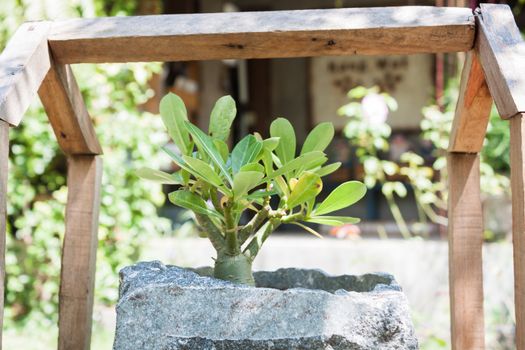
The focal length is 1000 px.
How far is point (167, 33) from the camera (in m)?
1.756
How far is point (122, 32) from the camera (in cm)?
177.0
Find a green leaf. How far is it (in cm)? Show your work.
Position in the image: (208, 148)
Opposite edges: (187, 122), (232, 183)
Size in the image = √((232 - 187)² + (183 - 122)²) = 76 px
Physical size ≈ 12.9 cm
Depth = focal length × physical size / size in the image = 1000 × 12.9 / 76 = 169.7 cm
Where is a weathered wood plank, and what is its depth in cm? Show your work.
Position in the image: (265, 33)
Opposite edges: (49, 39), (472, 27)
Size in the image = √((472 - 49)² + (39 - 27)²) = 423 px
Physical size ≈ 74.3 cm
Depth = focal length × physical size / size in the image = 1000 × 74.3 / 423 = 175.7 cm
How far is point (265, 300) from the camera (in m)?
1.556
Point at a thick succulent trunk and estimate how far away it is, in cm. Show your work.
Position in the image: (234, 268)
Opposite edges: (215, 262), (252, 275)
Size in the image = √((252 - 215)² + (275 - 262)²) = 39 px
Physical size ≈ 6.8 cm
Depth = focal length × physical size / size in the image = 1000 × 6.8 / 39 = 174.4 cm
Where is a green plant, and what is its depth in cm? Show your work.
Position in the image: (248, 182)
Opposite edges: (142, 168), (358, 220)
Size in the image = √((358 - 142)² + (220 - 168)²) = 222 px
Physical size ≈ 38.9 cm
Depth = focal length × physical size / size in the image = 1000 × 38.9 / 222 = 175.2 cm
